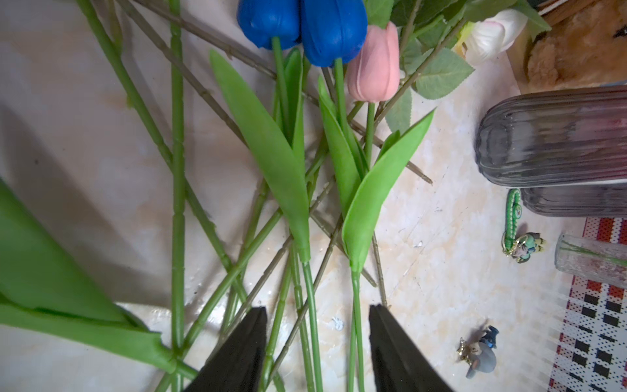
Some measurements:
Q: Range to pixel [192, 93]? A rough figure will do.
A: The depth of pixel [192, 93] is 13 cm.
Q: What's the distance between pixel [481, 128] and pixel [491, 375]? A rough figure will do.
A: A string stretched from pixel [481, 128] to pixel [491, 375] would measure 38 cm.
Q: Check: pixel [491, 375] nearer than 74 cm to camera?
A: Yep
